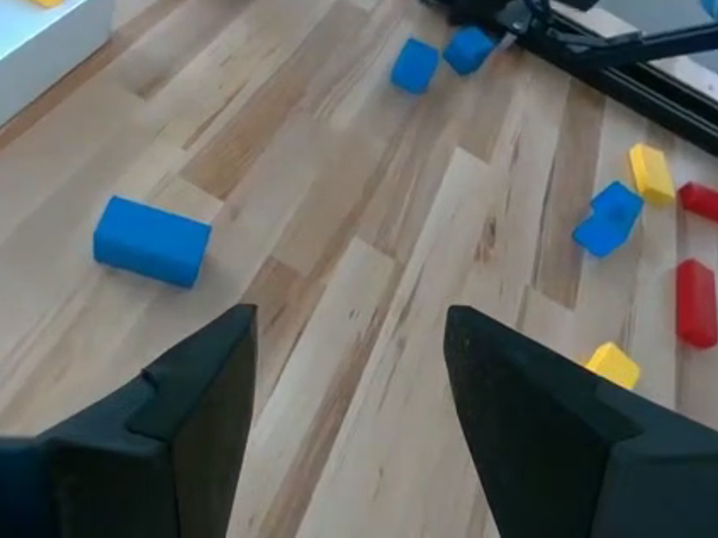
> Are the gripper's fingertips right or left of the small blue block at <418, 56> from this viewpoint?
Left
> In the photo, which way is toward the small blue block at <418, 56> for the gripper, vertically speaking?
Up
